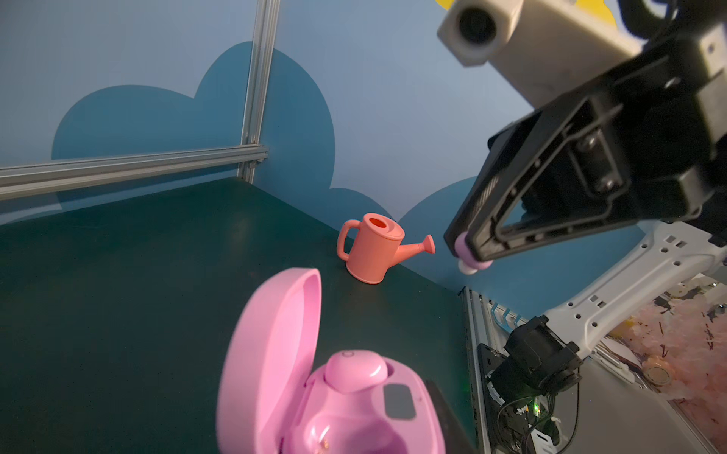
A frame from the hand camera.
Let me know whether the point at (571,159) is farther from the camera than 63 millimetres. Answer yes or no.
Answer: Yes.
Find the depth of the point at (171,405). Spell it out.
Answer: Two hundred fifty-seven millimetres.
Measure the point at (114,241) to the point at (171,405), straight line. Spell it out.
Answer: Two hundred sixty-six millimetres.
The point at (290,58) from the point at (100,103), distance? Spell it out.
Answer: Three hundred sixty-nine millimetres.
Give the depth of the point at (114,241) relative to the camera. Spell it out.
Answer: Three hundred eighty millimetres.
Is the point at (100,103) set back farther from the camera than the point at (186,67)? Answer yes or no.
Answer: No.
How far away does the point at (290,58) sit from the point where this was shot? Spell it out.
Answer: Five hundred eighty-seven millimetres.
